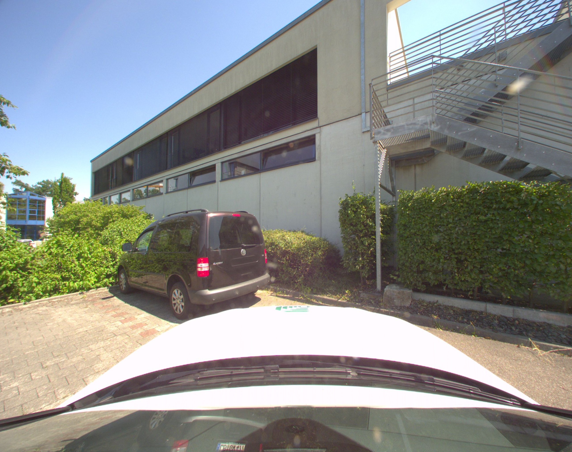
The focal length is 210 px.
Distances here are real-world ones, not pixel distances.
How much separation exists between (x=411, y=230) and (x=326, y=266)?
7.58ft

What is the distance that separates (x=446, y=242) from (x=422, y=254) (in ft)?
1.35

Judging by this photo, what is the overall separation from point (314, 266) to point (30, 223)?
52.2 m

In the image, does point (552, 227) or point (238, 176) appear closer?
point (552, 227)

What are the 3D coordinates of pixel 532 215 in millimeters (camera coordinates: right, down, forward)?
(3402, -121, 3005)

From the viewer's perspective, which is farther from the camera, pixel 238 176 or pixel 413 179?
pixel 238 176

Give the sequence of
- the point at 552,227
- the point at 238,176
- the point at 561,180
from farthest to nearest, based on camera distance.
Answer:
the point at 238,176 > the point at 561,180 > the point at 552,227

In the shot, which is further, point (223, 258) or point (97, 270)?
point (97, 270)

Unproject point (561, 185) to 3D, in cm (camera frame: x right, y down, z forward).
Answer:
(417, -60, 328)

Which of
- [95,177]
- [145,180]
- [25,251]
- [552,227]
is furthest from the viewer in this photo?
[95,177]

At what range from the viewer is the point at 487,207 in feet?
10.8

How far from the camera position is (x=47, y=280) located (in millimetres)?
4904

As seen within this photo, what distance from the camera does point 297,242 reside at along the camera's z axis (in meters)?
5.15

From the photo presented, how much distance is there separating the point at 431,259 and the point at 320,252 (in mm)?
2264

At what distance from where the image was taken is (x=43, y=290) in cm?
473

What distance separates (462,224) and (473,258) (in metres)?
0.55

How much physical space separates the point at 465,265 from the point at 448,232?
58cm

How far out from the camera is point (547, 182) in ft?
11.5

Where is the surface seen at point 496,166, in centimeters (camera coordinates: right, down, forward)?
(387, -109, 402)

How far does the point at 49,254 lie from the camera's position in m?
5.34

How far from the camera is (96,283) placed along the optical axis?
215 inches

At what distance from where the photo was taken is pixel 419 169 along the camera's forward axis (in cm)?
584

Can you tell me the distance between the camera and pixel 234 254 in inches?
153
